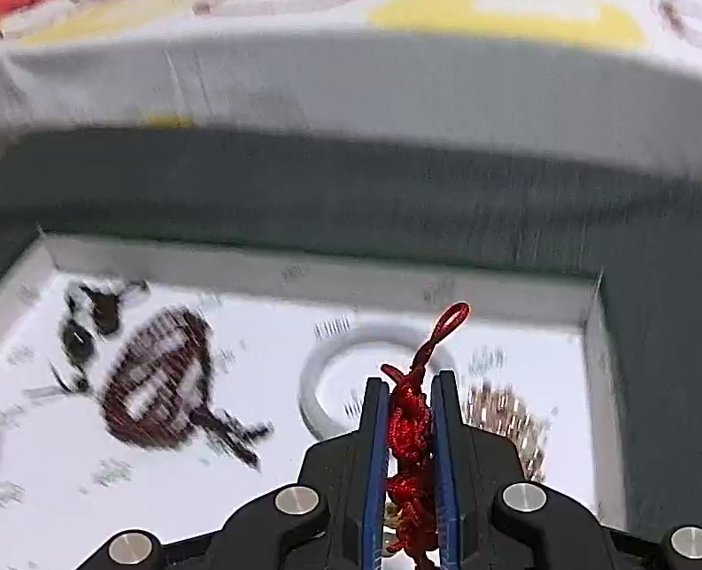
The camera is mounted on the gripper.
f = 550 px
**In this picture, how far from the camera is the point at (x=419, y=43)?**
407 mm

**Please determine whether the point at (x=247, y=139) is closer to the camera than the point at (x=483, y=461). (yes/no)**
no

**What depth would a depth sensor at the camera report for the point at (x=201, y=27)?**
508 mm

**How far from the point at (x=205, y=382) is the point at (x=247, y=139)?**
279 mm

**Estimate the distance that separates the point at (x=288, y=181) and the point at (x=419, y=43).**
156 mm

**Can you tell me which is farther away, the point at (x=205, y=382) or the point at (x=572, y=204)?**
the point at (x=572, y=204)

**What's the as-the-crow-flies distance from the point at (x=572, y=204) to the point at (x=483, y=461)?**
302 mm

**Give me the depth of the point at (x=288, y=181).**
397 mm

